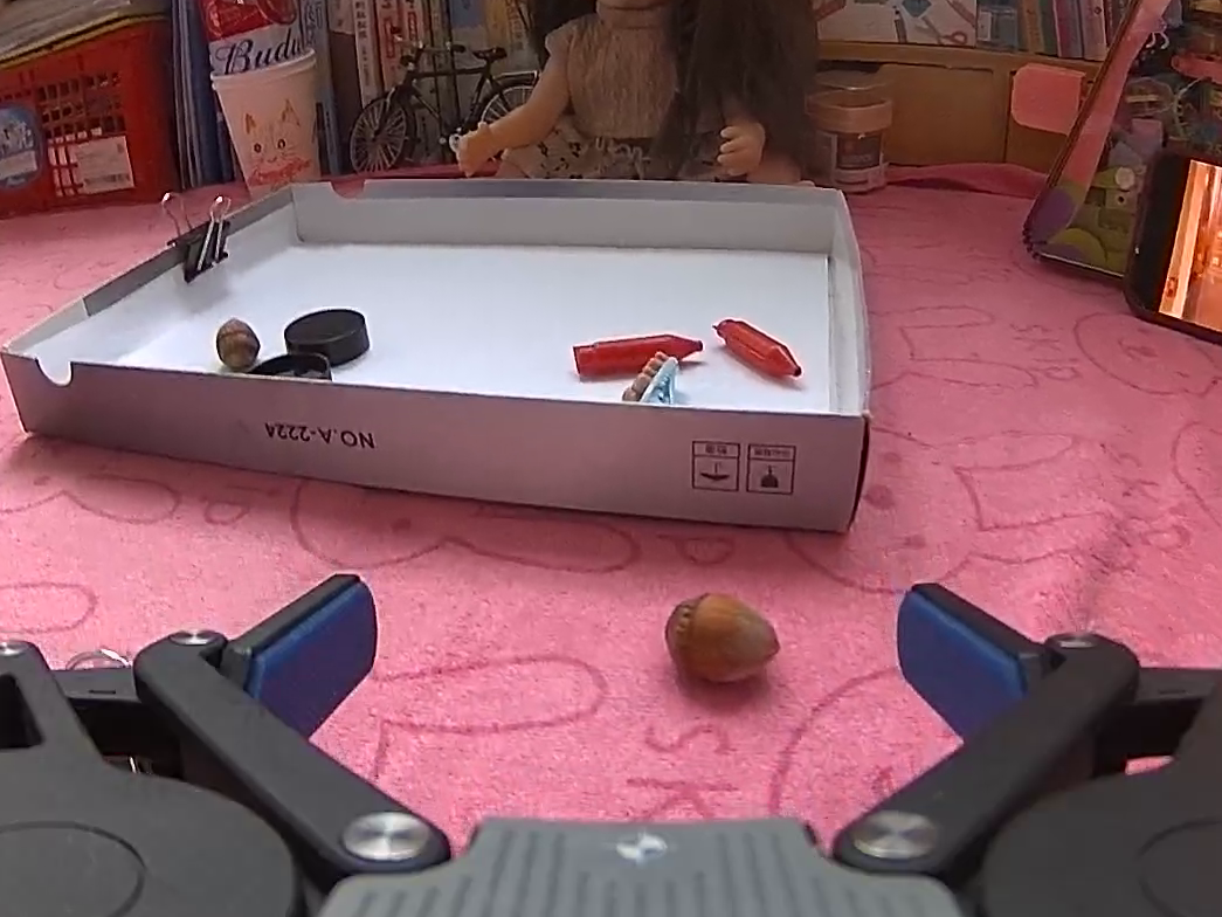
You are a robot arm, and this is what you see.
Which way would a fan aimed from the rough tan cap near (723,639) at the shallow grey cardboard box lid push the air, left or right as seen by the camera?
left
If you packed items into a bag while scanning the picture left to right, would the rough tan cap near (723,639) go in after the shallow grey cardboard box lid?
yes
